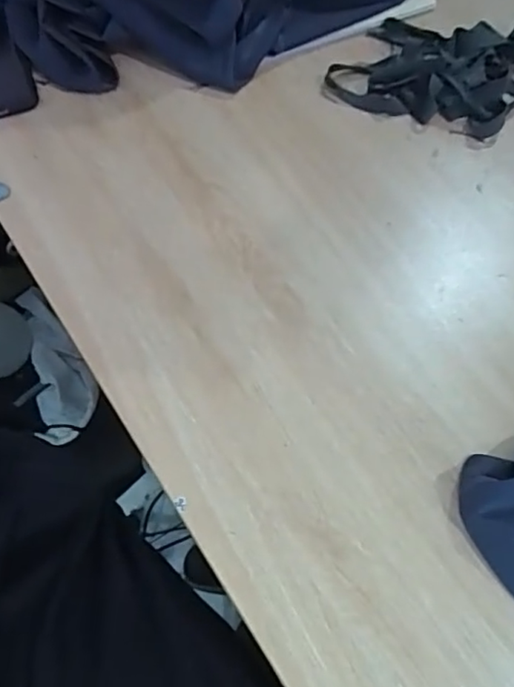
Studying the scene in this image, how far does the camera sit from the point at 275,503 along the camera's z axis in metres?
0.407

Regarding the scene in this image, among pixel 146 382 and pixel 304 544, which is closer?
pixel 304 544

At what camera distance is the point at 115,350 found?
47.4 cm

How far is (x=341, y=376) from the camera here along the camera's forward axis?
0.454 m

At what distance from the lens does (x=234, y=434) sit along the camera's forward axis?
1.421 feet

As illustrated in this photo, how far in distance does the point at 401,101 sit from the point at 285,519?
1.423 feet

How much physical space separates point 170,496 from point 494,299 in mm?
315

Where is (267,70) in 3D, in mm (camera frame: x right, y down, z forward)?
(11, -278, 634)

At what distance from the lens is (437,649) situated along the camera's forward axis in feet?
1.169

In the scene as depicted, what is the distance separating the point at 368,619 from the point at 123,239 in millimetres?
373

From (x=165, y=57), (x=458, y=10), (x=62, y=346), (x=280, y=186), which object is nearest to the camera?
(x=280, y=186)

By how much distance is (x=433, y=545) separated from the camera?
390mm

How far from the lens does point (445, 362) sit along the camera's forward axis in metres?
0.462

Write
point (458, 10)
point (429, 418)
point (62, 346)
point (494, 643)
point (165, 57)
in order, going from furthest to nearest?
point (62, 346) > point (458, 10) > point (165, 57) > point (429, 418) > point (494, 643)

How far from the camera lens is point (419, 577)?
1.241 ft

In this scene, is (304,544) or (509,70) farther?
(509,70)

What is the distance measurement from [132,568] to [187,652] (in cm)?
6.9

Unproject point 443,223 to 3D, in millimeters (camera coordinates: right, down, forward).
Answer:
(170, -104, 535)

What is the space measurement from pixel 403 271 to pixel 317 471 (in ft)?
0.656

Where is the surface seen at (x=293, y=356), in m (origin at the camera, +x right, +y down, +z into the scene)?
(0.030, 0.015, 0.466)

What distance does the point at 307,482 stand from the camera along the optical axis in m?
0.415

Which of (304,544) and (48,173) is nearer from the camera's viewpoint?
(304,544)

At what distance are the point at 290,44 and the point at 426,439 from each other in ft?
1.479
